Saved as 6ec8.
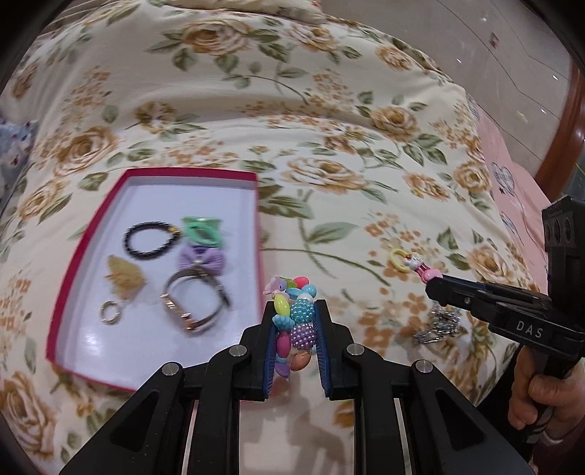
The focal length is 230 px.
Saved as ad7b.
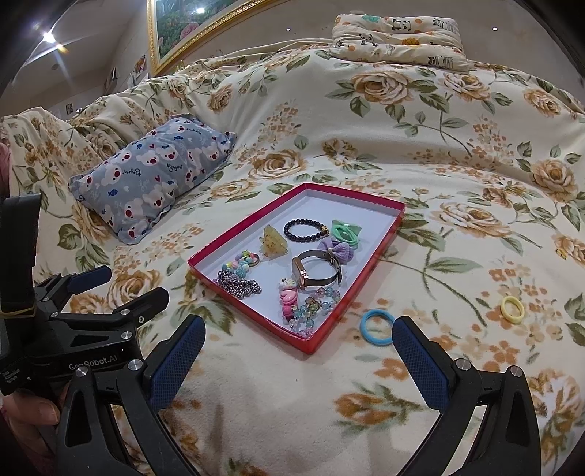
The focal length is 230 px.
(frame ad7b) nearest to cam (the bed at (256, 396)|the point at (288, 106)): the bed at (256, 396)
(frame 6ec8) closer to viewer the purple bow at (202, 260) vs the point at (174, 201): the purple bow at (202, 260)
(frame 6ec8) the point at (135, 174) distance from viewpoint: 26.4 cm
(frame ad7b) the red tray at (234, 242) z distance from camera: 34.9 cm
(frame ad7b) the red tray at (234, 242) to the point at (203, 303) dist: 11.7 cm
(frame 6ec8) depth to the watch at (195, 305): 19.3 cm
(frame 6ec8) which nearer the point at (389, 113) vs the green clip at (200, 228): the green clip at (200, 228)
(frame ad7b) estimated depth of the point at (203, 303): 26.7 cm
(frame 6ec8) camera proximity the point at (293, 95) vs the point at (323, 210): the point at (323, 210)
